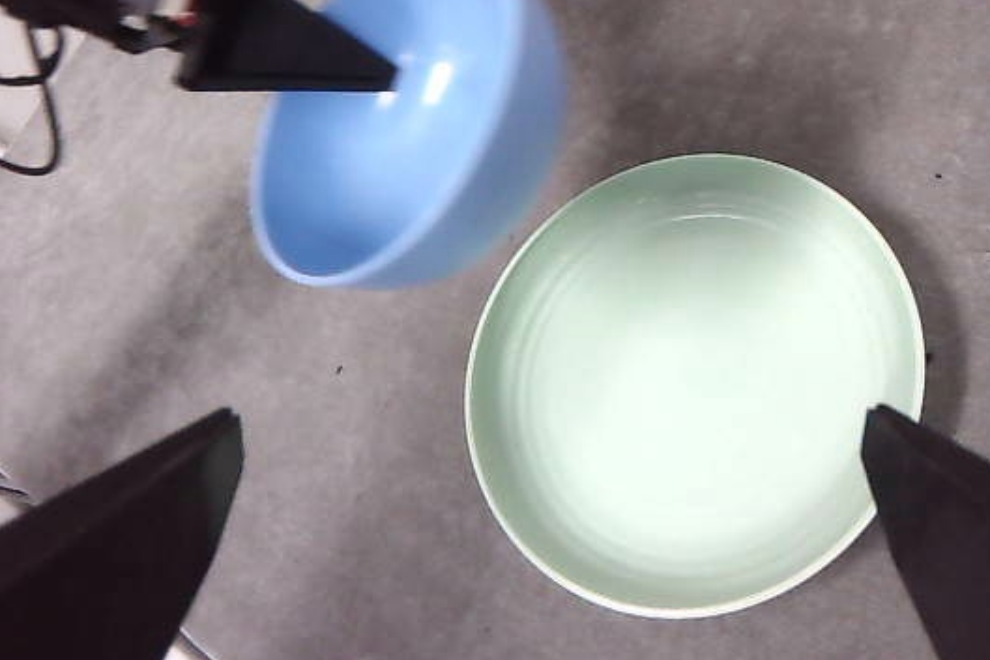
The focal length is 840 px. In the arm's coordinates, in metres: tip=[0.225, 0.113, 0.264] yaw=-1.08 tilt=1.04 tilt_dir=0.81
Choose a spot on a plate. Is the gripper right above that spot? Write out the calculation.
Plate: at (687, 384)
Spot straight below the gripper: (873, 648)
Gap right in the picture ≈ -0.053 m
Gap up in the picture ≈ 0.104 m
Picture right, in the arm's axes = (cos(yaw), sin(yaw)) = (cos(-1.08), sin(-1.08)) = (0.471, -0.882)
Picture up, in the arm's axes = (-sin(yaw), cos(yaw)) = (0.882, 0.471)
Move = gap right * picture right + gap up * picture up = -0.053 * (0.471, -0.882) + 0.104 * (0.882, 0.471) = (0.067, 0.096) m
New position = tip + move = (0.225, 0.113) + (0.067, 0.096) = (0.292, 0.209) m
Length of the move = sqrt(0.067^2 + 0.096^2) = 0.117 m
Lined up (within 0.02 m)? 0.117 >= 0.02, so no
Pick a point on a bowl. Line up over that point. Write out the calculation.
Bowl: at (408, 103)
Spot straight below the gripper: (873, 648)
Gap right in the picture ≈ -0.134 m
Gap up in the picture ≈ 0.212 m
Picture right, in the arm's axes = (cos(yaw), sin(yaw)) = (cos(-1.08), sin(-1.08)) = (0.471, -0.882)
Picture up, in the arm's axes = (-sin(yaw), cos(yaw)) = (0.882, 0.471)
Move = gap right * picture right + gap up * picture up = -0.134 * (0.471, -0.882) + 0.212 * (0.882, 0.471) = (0.124, 0.218) m
New position = tip + move = (0.225, 0.113) + (0.124, 0.218) = (0.349, 0.331) m
Length of the move = sqrt(0.124^2 + 0.218^2) = 0.251 m
Lined up already (within 0.02 m)? 0.251 >= 0.02, so no
